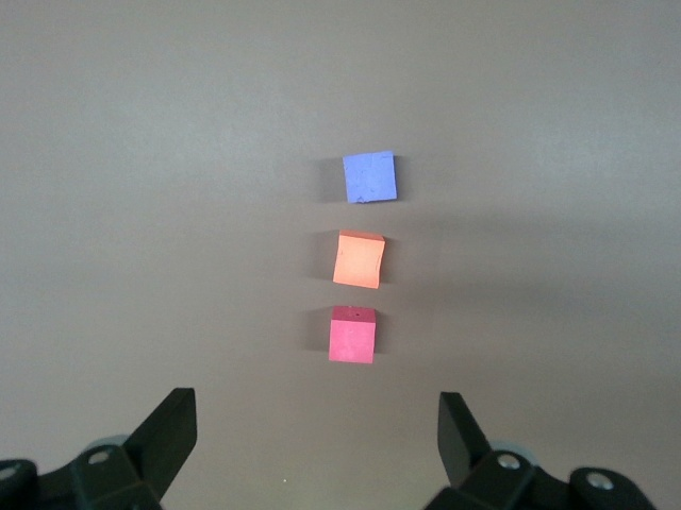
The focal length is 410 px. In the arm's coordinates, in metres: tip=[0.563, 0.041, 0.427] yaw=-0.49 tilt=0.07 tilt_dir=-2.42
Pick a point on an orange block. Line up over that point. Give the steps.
Orange block: at (360, 259)
Spot straight below the gripper: (343, 263)
Gap right in the image ~ 0.022 m
Gap up in the image ~ 0.005 m
Image right, in the arm's axes = (cos(yaw), sin(yaw)) = (cos(-0.49), sin(-0.49)) = (0.882, -0.471)
Image up, in the arm's axes = (-sin(yaw), cos(yaw)) = (0.471, 0.882)
Move = gap right * image right + gap up * image up = 0.022 * (0.882, -0.471) + 0.005 * (0.471, 0.882) = (0.022, -0.006) m
Target = tip + move = (0.563, 0.041) + (0.022, -0.006) = (0.585, 0.035) m
Distance to move = sqrt(0.022**2 + (-0.006)**2) = 0.023 m
Lined up before the move (within 0.02 m)? 0.023 >= 0.02, so no
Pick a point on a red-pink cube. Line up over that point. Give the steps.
Red-pink cube: at (352, 335)
Spot straight below the gripper: (343, 263)
Gap right in the image ~ 0.011 m
Gap up in the image ~ -0.099 m
Image right, in the arm's axes = (cos(yaw), sin(yaw)) = (cos(-0.49), sin(-0.49)) = (0.882, -0.471)
Image up, in the arm's axes = (-sin(yaw), cos(yaw)) = (0.471, 0.882)
Move = gap right * image right + gap up * image up = 0.011 * (0.882, -0.471) + (-0.099) * (0.471, 0.882) = (-0.037, -0.092) m
Target = tip + move = (0.563, 0.041) + (-0.037, -0.092) = (0.526, -0.051) m
Distance to move = sqrt((-0.037)**2 + (-0.092)**2) = 0.099 m
Lined up before the move (within 0.02 m)? 0.099 >= 0.02, so no
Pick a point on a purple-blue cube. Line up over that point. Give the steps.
Purple-blue cube: at (369, 176)
Spot straight below the gripper: (343, 263)
Gap right in the image ~ 0.035 m
Gap up in the image ~ 0.109 m
Image right, in the arm's axes = (cos(yaw), sin(yaw)) = (cos(-0.49), sin(-0.49)) = (0.882, -0.471)
Image up, in the arm's axes = (-sin(yaw), cos(yaw)) = (0.471, 0.882)
Move = gap right * image right + gap up * image up = 0.035 * (0.882, -0.471) + 0.109 * (0.471, 0.882) = (0.082, 0.080) m
Target = tip + move = (0.563, 0.041) + (0.082, 0.080) = (0.645, 0.121) m
Distance to move = sqrt(0.082**2 + 0.080**2) = 0.115 m
Lined up before the move (within 0.02 m)? 0.115 >= 0.02, so no
